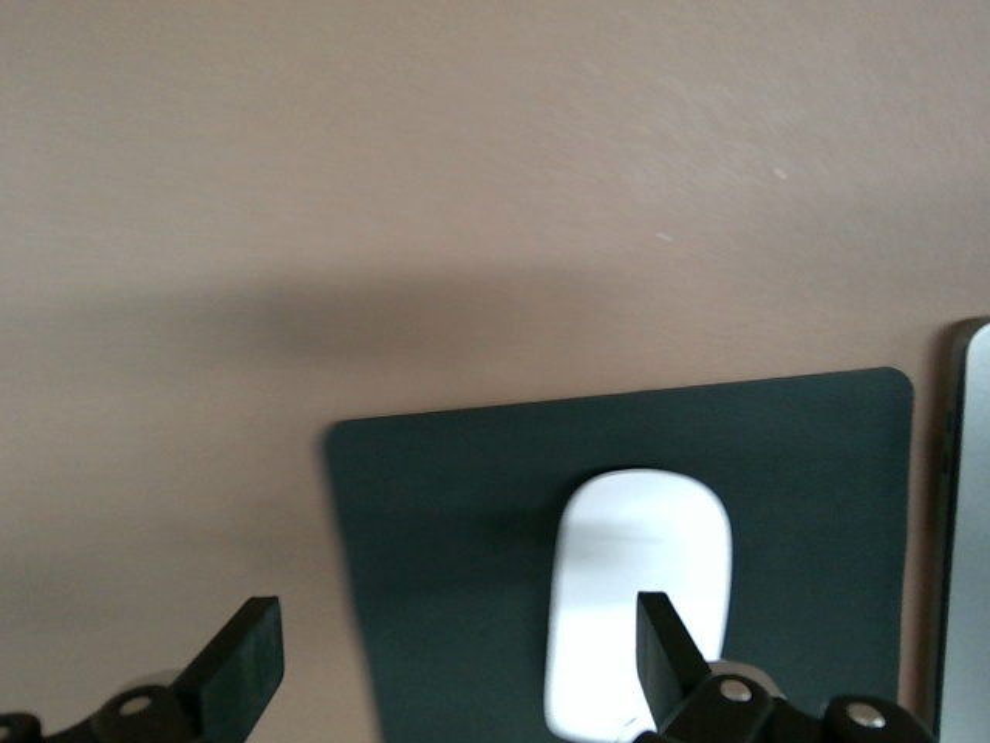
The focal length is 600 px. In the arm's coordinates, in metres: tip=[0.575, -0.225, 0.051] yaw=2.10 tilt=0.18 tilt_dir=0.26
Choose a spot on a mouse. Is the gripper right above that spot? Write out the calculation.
Mouse: pixel (642, 558)
Where the gripper would land: (478, 507)
Error right in the image ≈ 0.058 m
Error up in the image ≈ -0.013 m
Image right, in the arm's axes = (cos(yaw), sin(yaw)) = (cos(2.10), sin(2.10)) = (-0.505, 0.863)
Image up, in the arm's axes = (-sin(yaw), cos(yaw)) = (-0.863, -0.505)
Move = error right × image right + error up × image up = 0.058 × (-0.505, 0.863) + (-0.013) × (-0.863, -0.505) = (-0.018, 0.057) m
Goal = tip + move = (0.575, -0.225) + (-0.018, 0.057) = (0.557, -0.168) m
Distance to move = √((-0.018)² + 0.057²) = 0.060 m
Lined up (within 0.02 m)? 0.060 ≥ 0.02, so no
